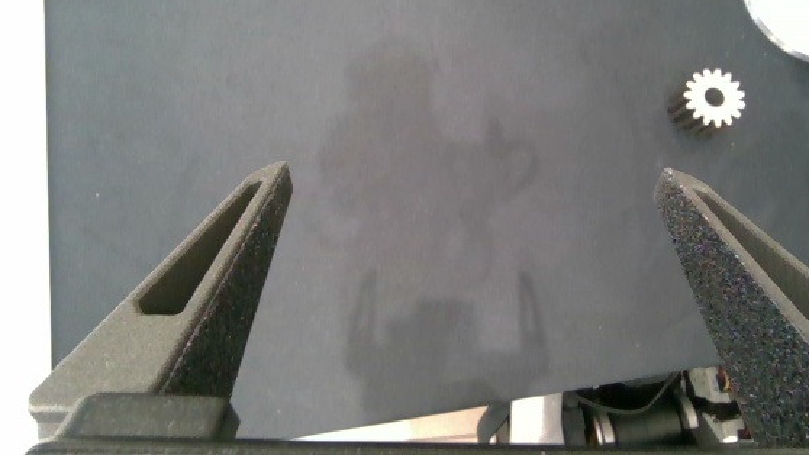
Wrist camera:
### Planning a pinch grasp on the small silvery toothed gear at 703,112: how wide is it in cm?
4.4 cm.

